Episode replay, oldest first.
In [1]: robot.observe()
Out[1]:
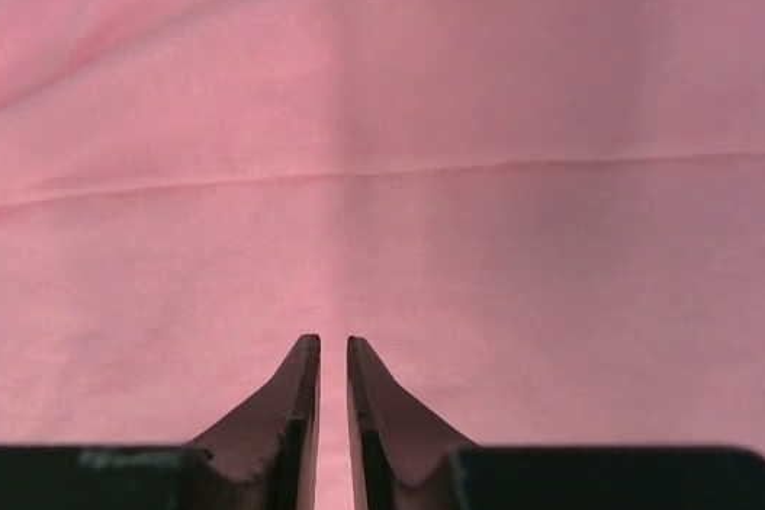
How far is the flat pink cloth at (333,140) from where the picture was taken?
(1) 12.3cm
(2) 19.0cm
(2)
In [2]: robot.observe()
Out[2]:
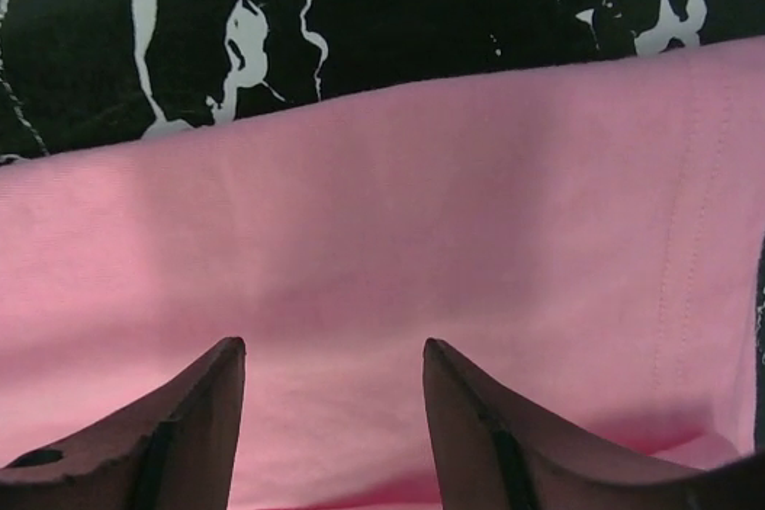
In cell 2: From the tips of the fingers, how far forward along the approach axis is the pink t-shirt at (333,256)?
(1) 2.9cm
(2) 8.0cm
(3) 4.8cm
(1)
